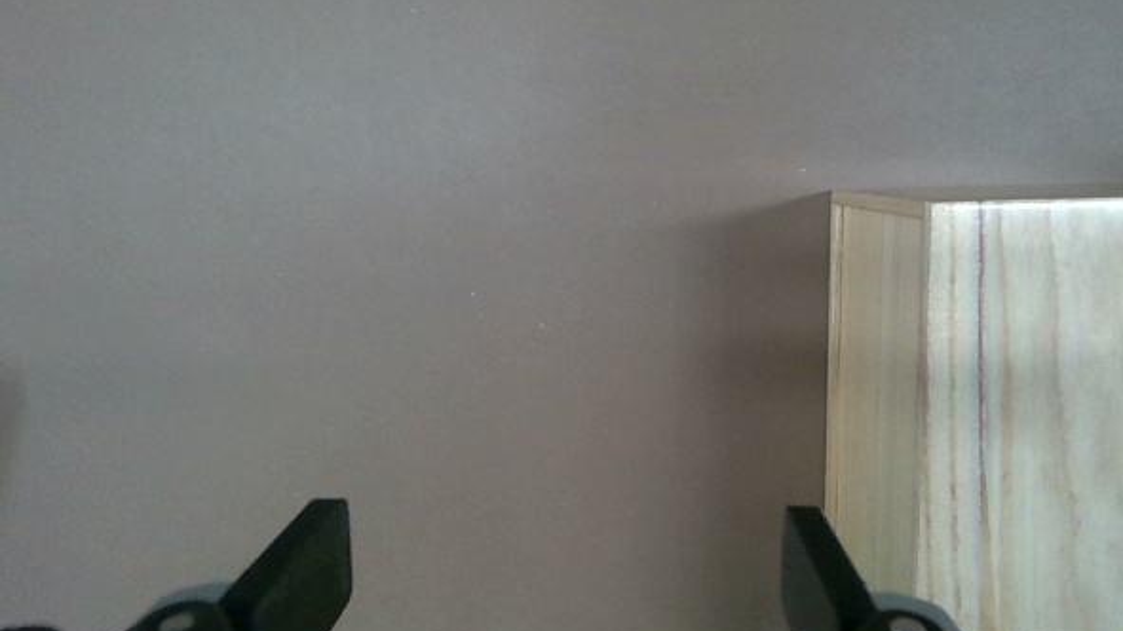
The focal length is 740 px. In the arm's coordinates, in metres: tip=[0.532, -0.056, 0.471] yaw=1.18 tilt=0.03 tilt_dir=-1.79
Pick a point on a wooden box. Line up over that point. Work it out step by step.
Wooden box: at (1027, 436)
Spot straight below the gripper: (619, 290)
Gap right in the image ≈ 0.243 m
Gap up in the image ≈ -0.063 m
Image right, in the arm's axes = (cos(yaw), sin(yaw)) = (cos(1.18), sin(1.18)) = (0.381, 0.925)
Image up, in the arm's axes = (-sin(yaw), cos(yaw)) = (-0.925, 0.381)
Move = gap right × image right + gap up × image up = 0.243 × (0.381, 0.925) + (-0.063) × (-0.925, 0.381) = (0.151, 0.201) m
Target = tip + move = (0.532, -0.056) + (0.151, 0.201) = (0.683, 0.145) m
Distance to move = √(0.151² + 0.201²) = 0.251 m
Lined up already (within 0.02 m)? 0.251 ≥ 0.02, so no
